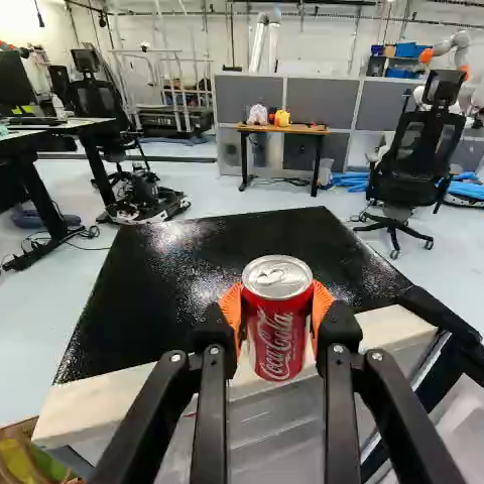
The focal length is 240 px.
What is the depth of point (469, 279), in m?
1.658
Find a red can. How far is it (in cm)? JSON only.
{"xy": [277, 281], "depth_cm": 18.1}
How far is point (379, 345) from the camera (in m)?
0.282
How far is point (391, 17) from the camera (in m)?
5.883
